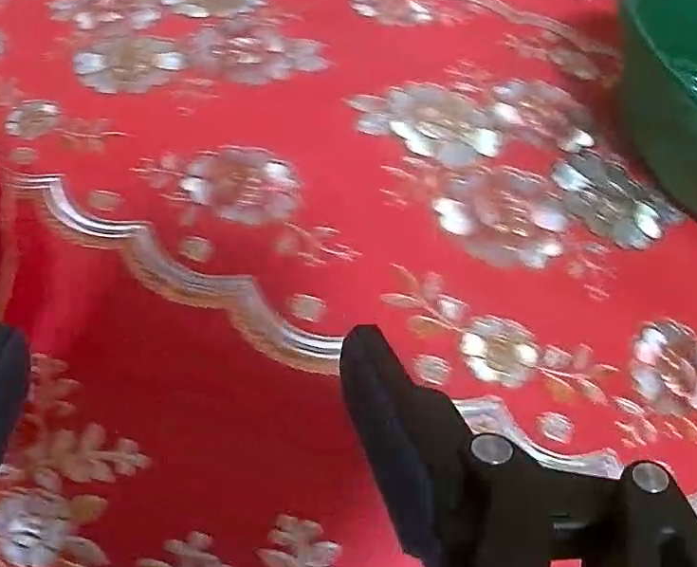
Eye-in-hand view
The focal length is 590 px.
**Give me the range from the camera to the spot at pixel (356, 545). Report lengths in cm.**
17 cm

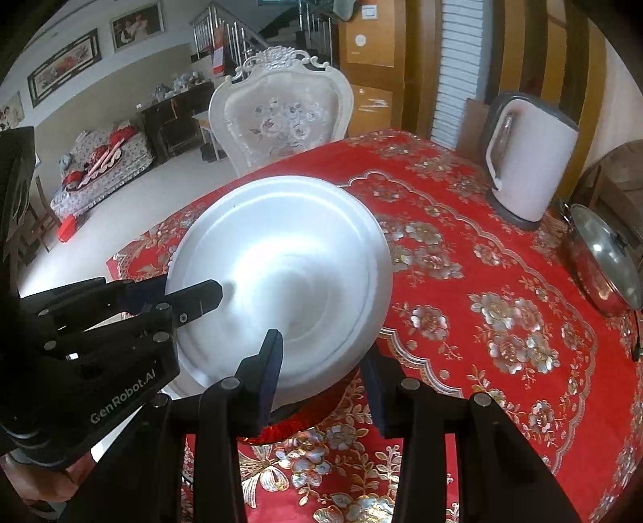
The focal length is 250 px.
**Give me the range from the camera to the spot at pixel (235, 149). Report lengths in cm.**
74 cm

